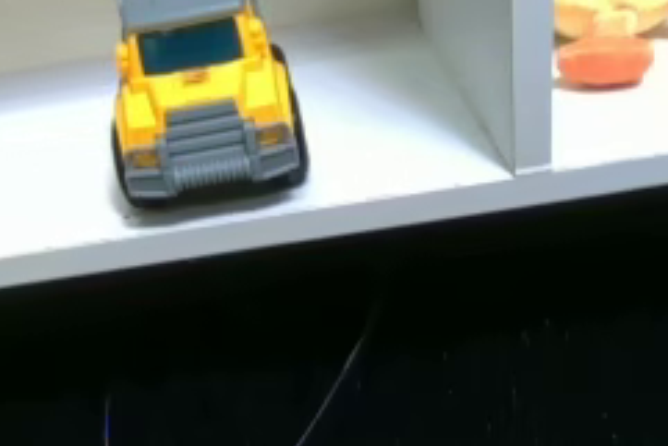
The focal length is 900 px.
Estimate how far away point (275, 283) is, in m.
0.448
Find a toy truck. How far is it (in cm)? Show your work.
Pixel: (206, 131)
Endpoints: (119, 82), (284, 59)
Size in pixels = sqrt((284 - 119)^2 + (82 - 59)^2) = 167 px
Real size ≈ 5.6 cm
Depth = focal length * real size / size in pixels = 900 * 5.6 / 167 = 30.2 cm
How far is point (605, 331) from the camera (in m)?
0.373
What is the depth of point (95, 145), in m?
0.365
